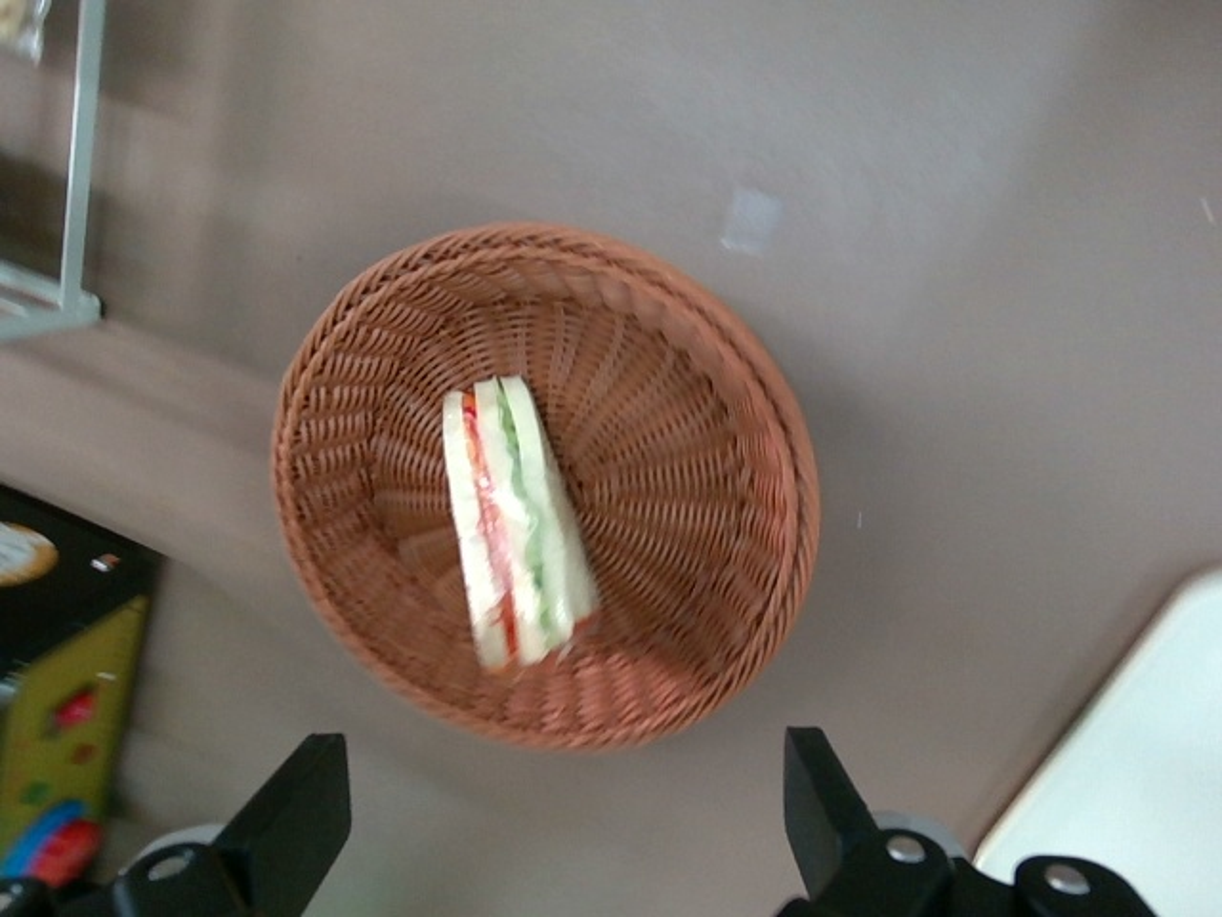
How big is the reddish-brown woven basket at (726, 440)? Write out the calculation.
Actual size ≈ 28.7 cm
Edges: (336, 300), (757, 672)
Apparent size = √((757 - 336)² + (672 - 300)²) = 562 px
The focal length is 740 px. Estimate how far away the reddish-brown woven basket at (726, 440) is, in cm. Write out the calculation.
Depth = focal length × actual size / apparent size = 740 × 28.7 / 562 = 37.8 cm
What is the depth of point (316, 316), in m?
0.426
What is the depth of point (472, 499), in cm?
35.9
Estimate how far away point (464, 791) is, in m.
0.523
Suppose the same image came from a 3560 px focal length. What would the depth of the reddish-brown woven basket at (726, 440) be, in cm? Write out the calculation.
Depth = focal length × actual size / apparent size = 3560 × 28.7 / 562 = 181.8 cm
